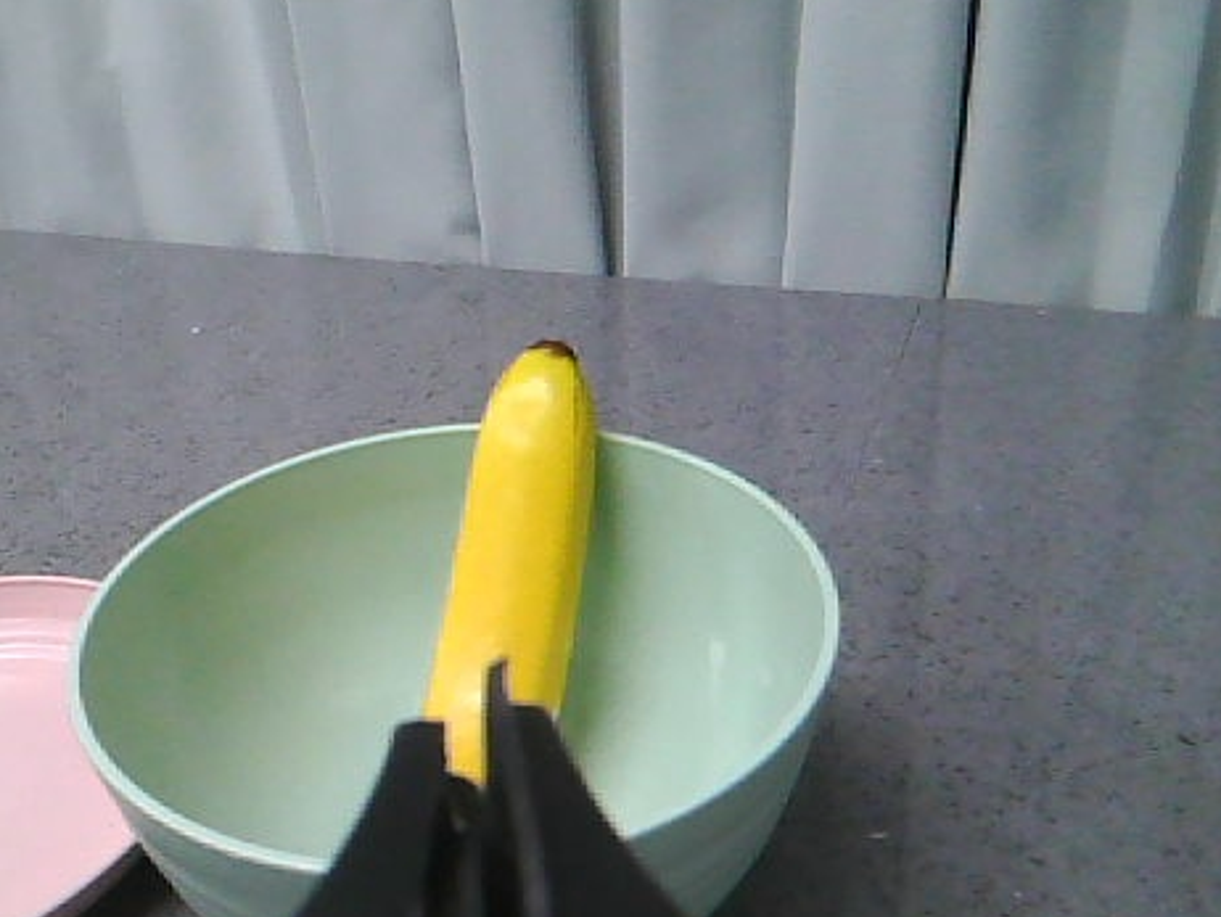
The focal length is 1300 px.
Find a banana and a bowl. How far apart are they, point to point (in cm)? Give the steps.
Banana: at (514, 548), depth ~ 38.0 cm
Bowl: at (278, 622), depth ~ 41.6 cm
Gap in the image plane ~ 7.8 cm
Depth gap = 41.6 - 38.0 = 3.6 cm
Distance = sqrt(gap in the image plane**2 + depth gap**2) = sqrt(7.8**2 + 3.6**2) = 8.6 cm
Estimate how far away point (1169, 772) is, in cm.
39.9
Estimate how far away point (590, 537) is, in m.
0.419
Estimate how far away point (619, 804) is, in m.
0.388
